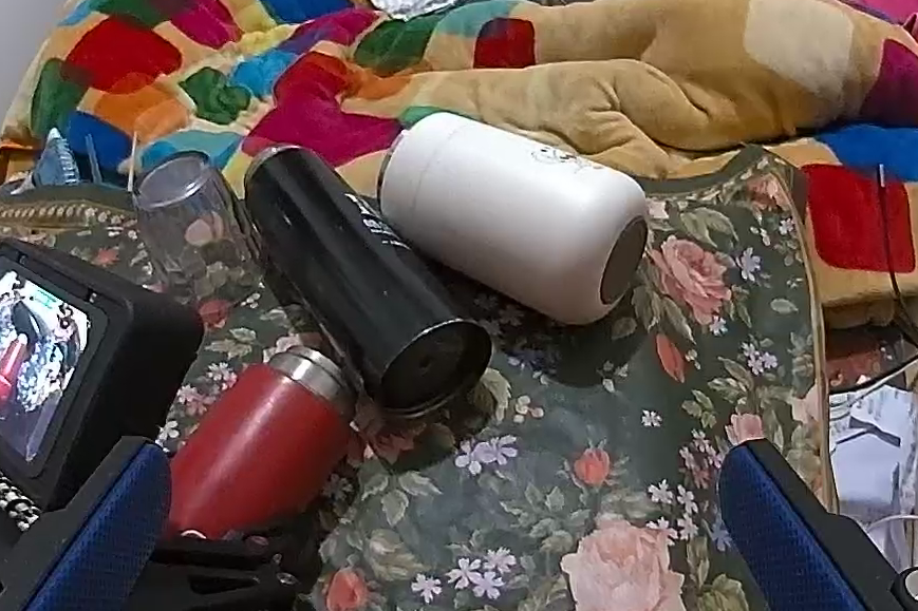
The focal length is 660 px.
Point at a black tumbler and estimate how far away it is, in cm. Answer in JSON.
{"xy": [415, 355], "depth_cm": 28.8}
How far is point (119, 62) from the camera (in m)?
0.795
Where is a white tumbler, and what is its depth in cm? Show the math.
Location: (532, 221)
Edges: (483, 284), (539, 142)
Size in the image = sqrt((539 - 483)^2 + (284 - 142)^2) = 153 px
Physical size ≈ 7.9 cm
Distance from the camera = focal length * physical size / size in the image = 660 * 7.9 / 153 = 34.1 cm
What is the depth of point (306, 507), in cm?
27.2
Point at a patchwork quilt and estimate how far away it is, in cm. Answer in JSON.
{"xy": [174, 54], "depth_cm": 84.8}
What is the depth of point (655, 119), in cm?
63.1
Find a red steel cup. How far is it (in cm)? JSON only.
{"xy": [268, 444], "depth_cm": 25.8}
